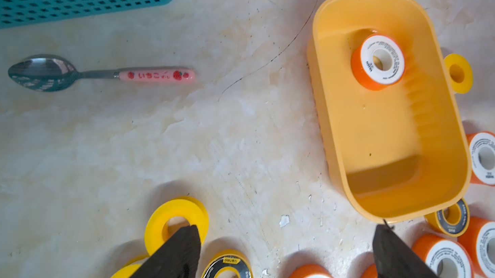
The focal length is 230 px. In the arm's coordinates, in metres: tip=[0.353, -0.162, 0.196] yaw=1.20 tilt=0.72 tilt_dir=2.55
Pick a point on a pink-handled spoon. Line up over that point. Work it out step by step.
Pink-handled spoon: at (46, 73)
Spot straight below the gripper: (252, 195)
Error right in the picture ≈ -0.214 m
Error up in the picture ≈ 0.118 m
Picture right, in the arm's axes = (cos(yaw), sin(yaw)) = (cos(1.20), sin(1.20)) = (0.362, 0.932)
Picture up, in the arm's axes = (-sin(yaw), cos(yaw)) = (-0.932, 0.362)
Move = error right * picture right + error up * picture up = -0.214 * (0.362, 0.932) + 0.118 * (-0.932, 0.362) = (-0.187, -0.157) m
Target = tip + move = (0.353, -0.162) + (-0.187, -0.157) = (0.166, -0.319) m
Length of the move = sqrt((-0.187)^2 + (-0.157)^2) = 0.244 m
Lined up to begin with (within 0.02 m)? 0.244 >= 0.02, so no
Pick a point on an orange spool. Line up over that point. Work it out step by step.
Orange spool: at (489, 241)
Spot straight below the gripper: (252, 195)
Error right in the picture ≈ 0.310 m
Error up in the picture ≈ -0.061 m
Picture right, in the arm's axes = (cos(yaw), sin(yaw)) = (cos(1.20), sin(1.20)) = (0.362, 0.932)
Picture up, in the arm's axes = (-sin(yaw), cos(yaw)) = (-0.932, 0.362)
Move = error right * picture right + error up * picture up = 0.310 * (0.362, 0.932) + (-0.061) * (-0.932, 0.362) = (0.169, 0.267) m
Target = tip + move = (0.353, -0.162) + (0.169, 0.267) = (0.522, 0.105) m
Length of the move = sqrt(0.169^2 + 0.267^2) = 0.316 m
Lined up to begin with (within 0.02 m)? 0.316 >= 0.02, so no
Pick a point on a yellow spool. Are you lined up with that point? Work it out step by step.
Yellow spool: at (460, 70)
Spot straight below the gripper: (252, 195)
Error right in the picture ≈ 0.302 m
Error up in the picture ≈ 0.159 m
Picture right, in the arm's axes = (cos(yaw), sin(yaw)) = (cos(1.20), sin(1.20)) = (0.362, 0.932)
Picture up, in the arm's axes = (-sin(yaw), cos(yaw)) = (-0.932, 0.362)
Move = error right * picture right + error up * picture up = 0.302 * (0.362, 0.932) + 0.159 * (-0.932, 0.362) = (-0.039, 0.339) m
Target = tip + move = (0.353, -0.162) + (-0.039, 0.339) = (0.314, 0.177) m
Length of the move = sqrt((-0.039)^2 + 0.339^2) = 0.341 m
Lined up (within 0.02 m)? 0.341 >= 0.02, so no
